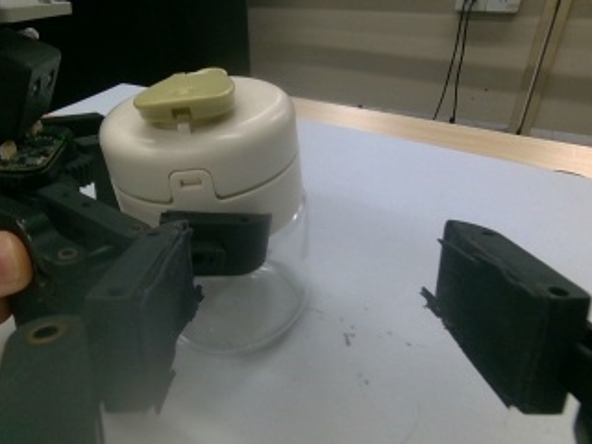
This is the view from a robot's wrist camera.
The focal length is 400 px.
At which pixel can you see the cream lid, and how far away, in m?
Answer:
206,147, 0.132m
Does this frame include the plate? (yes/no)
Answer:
No.
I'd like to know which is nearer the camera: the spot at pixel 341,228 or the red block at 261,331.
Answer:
Not in view.
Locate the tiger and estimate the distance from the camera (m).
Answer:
Tiger not found.
